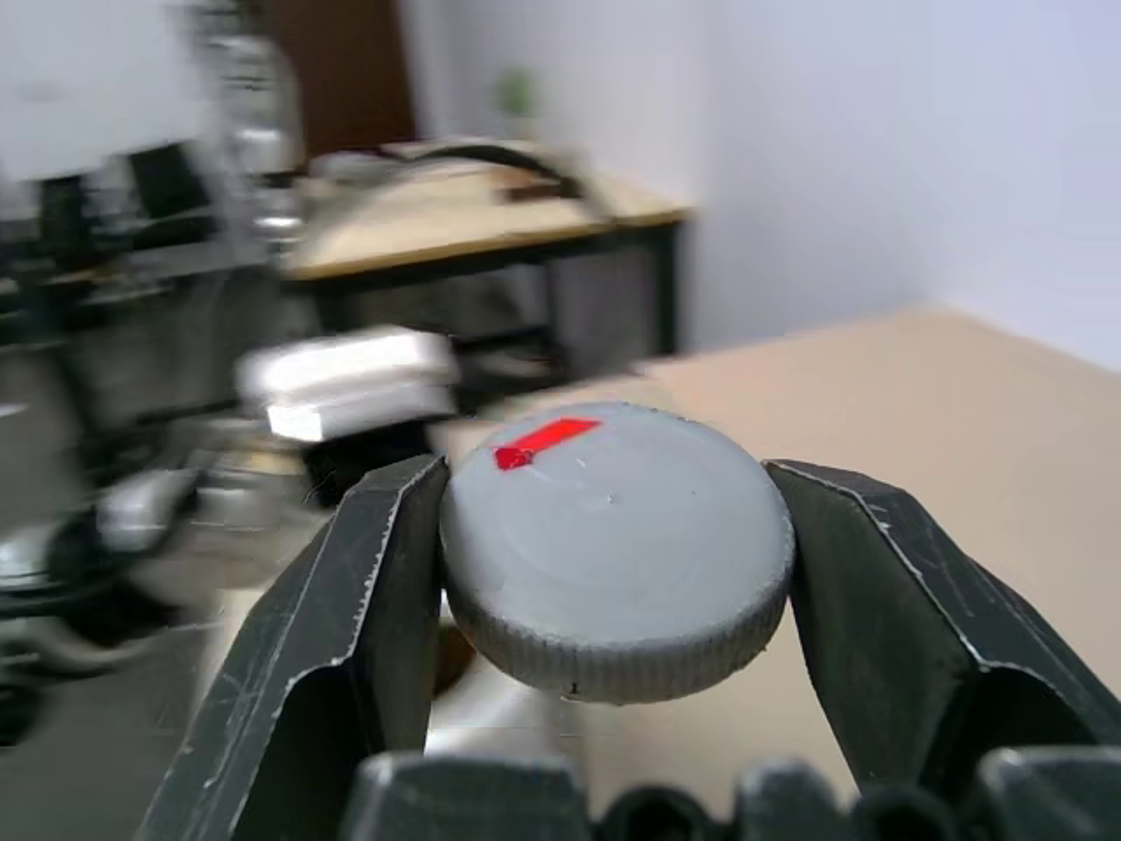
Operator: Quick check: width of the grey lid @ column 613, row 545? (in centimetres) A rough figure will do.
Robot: 4
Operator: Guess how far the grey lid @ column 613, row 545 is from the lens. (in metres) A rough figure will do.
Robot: 0.09
